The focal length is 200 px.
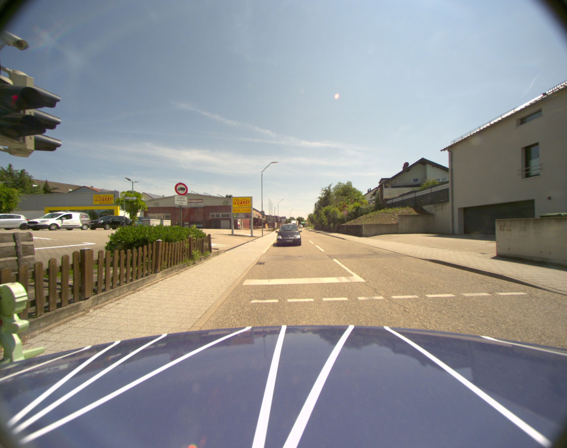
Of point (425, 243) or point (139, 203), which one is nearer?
point (425, 243)

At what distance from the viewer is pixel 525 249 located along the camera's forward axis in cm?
623

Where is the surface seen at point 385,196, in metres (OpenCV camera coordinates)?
(14.62, -4.32, 28.86)

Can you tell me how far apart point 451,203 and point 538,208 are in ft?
19.4

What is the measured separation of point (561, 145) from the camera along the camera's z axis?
991 cm

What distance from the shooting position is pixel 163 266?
18.3 feet

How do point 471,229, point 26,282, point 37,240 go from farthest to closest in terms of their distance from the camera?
point 471,229
point 37,240
point 26,282

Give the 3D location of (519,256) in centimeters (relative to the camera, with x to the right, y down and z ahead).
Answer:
(753, 98, 640)

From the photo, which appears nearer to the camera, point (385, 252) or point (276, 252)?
point (385, 252)

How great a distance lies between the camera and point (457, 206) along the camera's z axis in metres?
16.1

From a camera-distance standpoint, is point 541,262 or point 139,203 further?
point 139,203

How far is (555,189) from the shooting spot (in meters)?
10.2

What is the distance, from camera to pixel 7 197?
20420 mm

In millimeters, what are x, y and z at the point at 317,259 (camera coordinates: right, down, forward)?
(1554, 1571, 9258)

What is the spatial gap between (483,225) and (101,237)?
25932 mm

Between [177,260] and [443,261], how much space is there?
935 cm

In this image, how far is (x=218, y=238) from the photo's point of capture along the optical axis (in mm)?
19332

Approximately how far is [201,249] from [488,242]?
14197mm

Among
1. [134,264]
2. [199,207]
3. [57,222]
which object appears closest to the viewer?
[134,264]

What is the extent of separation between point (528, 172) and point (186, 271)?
18.6 metres

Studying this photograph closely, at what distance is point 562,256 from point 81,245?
17057 millimetres

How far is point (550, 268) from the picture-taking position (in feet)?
18.5

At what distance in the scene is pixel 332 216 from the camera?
3144 centimetres
